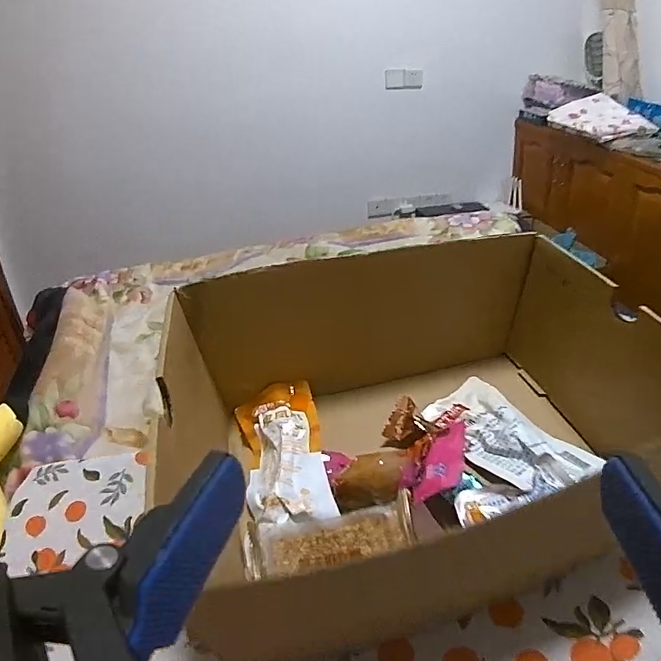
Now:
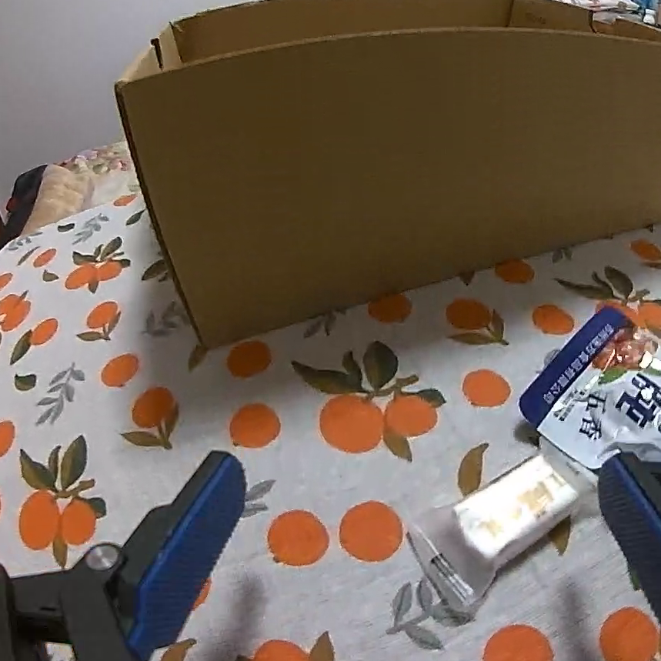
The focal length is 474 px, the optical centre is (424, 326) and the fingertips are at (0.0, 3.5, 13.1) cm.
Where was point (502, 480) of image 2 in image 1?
out of view
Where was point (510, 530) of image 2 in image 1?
out of view
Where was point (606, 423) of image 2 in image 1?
out of view
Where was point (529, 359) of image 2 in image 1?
out of view
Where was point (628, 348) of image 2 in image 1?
out of view
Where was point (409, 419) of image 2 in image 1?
out of view
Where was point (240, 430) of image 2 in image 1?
out of view
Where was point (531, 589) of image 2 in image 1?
out of view
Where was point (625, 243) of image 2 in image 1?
[613, 564]
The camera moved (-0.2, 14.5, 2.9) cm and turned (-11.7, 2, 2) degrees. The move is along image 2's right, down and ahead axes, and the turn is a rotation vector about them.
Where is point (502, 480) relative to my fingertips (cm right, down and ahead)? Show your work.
Match in image 1: out of view, so can't triangulate
Depth ≈ 14.3 cm
Right of the camera ≈ 2.5 cm
Down from the camera ≈ 4.9 cm
From the fingertips = (right, down, depth) − fingertips = (2.5, 4.9, 14.3) − (0.0, 3.5, 13.1) = (2.5, 1.4, 1.2) cm
Is that point where the fingertips would close? maybe
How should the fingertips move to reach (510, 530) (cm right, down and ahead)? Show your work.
Match in image 1: out of view, so can't triangulate
Depth ≈ 13.1 cm
Right of the camera ≈ 2.6 cm
Down from the camera ≈ 6.1 cm
From the fingertips = (right, down, depth) − fingertips = (2.6, 6.1, 13.1) − (0.0, 3.5, 13.1) = (2.6, 2.6, 0.0) cm
Is that point where the fingertips would close? no
